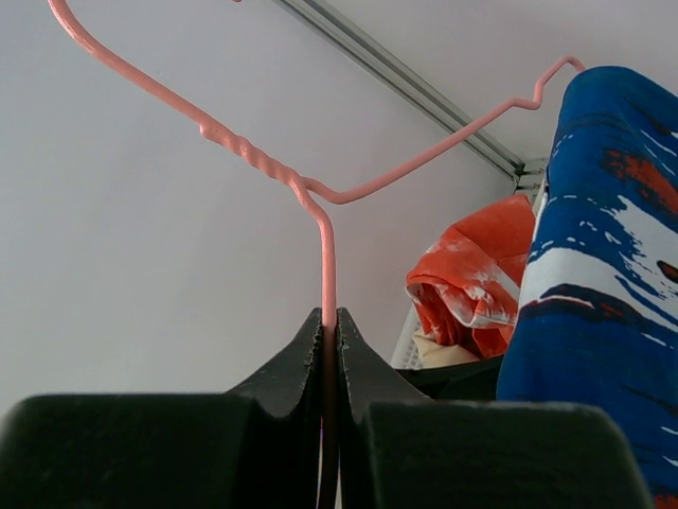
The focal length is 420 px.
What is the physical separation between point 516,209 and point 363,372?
501 mm

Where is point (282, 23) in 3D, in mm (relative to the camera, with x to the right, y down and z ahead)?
(-78, -323, 569)

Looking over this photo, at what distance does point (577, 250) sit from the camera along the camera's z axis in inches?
7.30

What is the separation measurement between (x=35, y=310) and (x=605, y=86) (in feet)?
1.902

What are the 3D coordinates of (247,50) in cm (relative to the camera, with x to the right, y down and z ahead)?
(-12.3, -27.8, 55.2)

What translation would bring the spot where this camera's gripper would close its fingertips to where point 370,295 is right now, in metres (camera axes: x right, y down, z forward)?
(0.055, 0.041, 0.534)

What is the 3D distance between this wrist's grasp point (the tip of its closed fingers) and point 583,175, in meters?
0.149

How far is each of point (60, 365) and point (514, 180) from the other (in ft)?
2.515

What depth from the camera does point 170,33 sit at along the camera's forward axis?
1.673 feet

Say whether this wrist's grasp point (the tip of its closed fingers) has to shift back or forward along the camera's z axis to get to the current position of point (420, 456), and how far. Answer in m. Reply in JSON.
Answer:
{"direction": "back", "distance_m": 0.118}

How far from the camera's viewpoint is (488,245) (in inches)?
19.38

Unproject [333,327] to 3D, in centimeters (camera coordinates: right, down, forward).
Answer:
(-0.2, 2.1, 12.4)

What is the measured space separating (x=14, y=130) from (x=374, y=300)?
523 millimetres

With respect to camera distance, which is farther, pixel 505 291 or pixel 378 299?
pixel 378 299

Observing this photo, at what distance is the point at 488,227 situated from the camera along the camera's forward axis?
50.4 cm

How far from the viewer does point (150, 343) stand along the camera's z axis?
537 millimetres

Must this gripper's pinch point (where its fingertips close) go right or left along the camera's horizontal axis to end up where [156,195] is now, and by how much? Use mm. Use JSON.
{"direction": "left", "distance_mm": 227}

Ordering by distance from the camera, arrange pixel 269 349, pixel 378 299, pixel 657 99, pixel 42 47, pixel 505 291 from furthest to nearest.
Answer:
1. pixel 378 299
2. pixel 269 349
3. pixel 42 47
4. pixel 505 291
5. pixel 657 99

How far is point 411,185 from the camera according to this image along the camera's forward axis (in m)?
0.696

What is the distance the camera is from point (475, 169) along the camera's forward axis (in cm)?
75.4

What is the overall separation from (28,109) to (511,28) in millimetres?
554

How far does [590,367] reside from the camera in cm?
15.9

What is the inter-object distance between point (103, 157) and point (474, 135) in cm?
57.1

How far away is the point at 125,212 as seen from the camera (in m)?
0.508

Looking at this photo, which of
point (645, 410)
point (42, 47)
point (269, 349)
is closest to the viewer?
point (645, 410)

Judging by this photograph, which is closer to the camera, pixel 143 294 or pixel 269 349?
pixel 143 294

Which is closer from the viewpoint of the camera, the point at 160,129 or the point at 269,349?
the point at 160,129
